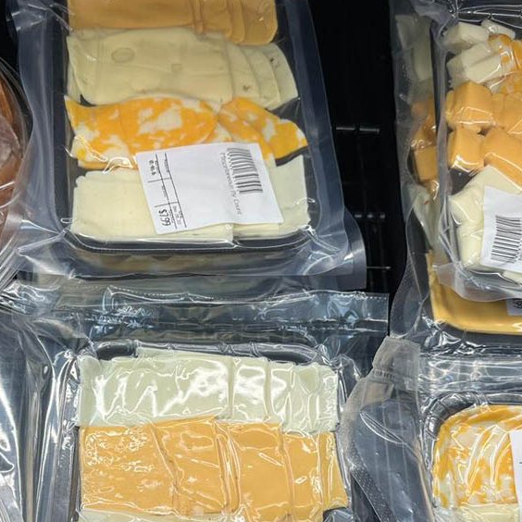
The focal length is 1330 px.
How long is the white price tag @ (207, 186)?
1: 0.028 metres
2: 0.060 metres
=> 2
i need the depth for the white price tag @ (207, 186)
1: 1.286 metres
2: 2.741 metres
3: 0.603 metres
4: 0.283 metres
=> 3
